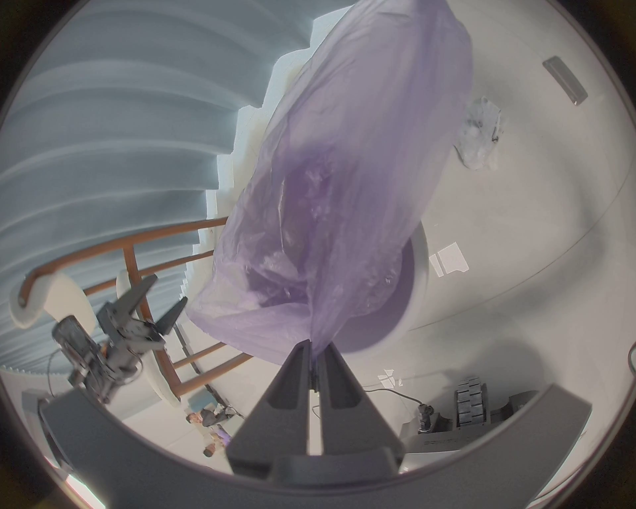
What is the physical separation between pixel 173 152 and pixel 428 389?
1073 millimetres

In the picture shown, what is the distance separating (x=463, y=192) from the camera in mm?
239

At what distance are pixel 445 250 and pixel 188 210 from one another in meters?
0.898

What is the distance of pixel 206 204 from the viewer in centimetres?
69.3

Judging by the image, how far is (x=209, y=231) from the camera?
0.772m

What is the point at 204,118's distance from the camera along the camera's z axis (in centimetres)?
36.8

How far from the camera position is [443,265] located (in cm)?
28.9

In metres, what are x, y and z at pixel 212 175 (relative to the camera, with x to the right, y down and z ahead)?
(-0.409, -0.310, 0.566)

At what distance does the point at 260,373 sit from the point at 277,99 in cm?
127.3

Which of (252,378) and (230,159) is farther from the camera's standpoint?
(252,378)

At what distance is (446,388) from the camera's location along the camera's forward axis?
0.317 meters

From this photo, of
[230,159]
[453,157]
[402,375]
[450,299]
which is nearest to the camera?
[453,157]

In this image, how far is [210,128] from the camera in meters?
0.399

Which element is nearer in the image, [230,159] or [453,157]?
[453,157]

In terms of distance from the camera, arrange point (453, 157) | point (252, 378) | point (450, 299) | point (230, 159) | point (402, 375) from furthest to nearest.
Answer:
point (252, 378), point (230, 159), point (402, 375), point (450, 299), point (453, 157)

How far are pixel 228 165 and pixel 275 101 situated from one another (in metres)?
0.307

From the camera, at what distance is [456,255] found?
0.271 meters

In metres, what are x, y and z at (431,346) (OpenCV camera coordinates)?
(0.269, 0.212, 0.329)

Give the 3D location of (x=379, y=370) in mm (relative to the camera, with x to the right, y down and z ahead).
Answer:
(178, 331, 424)

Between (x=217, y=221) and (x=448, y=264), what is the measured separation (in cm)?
61.8

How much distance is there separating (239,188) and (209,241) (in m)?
0.382

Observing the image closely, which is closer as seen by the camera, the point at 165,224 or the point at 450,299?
the point at 450,299

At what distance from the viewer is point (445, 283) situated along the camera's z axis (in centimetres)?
29.3
